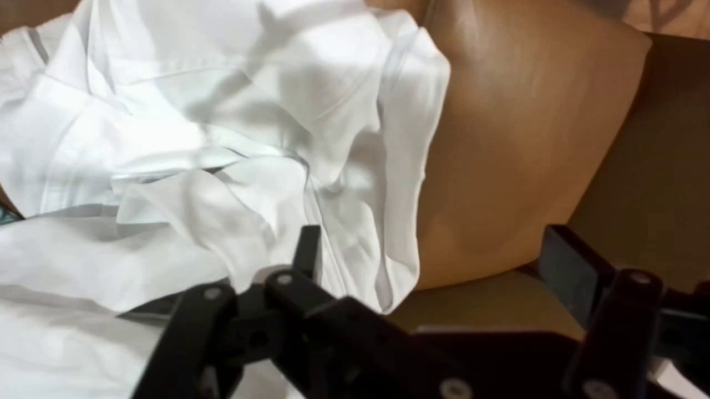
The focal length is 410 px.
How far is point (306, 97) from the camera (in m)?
0.232
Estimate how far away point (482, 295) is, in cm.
70.8
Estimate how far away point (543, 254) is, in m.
0.160
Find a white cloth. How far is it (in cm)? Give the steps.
Position in the image: (274, 92)
Edge pixels: (10, 198), (417, 198)
Size in the image = 417 − 10 = 407 px
Actual size ≈ 24.9 cm
Depth = focal length × actual size / size in the image = 410 × 24.9 / 407 = 25.1 cm
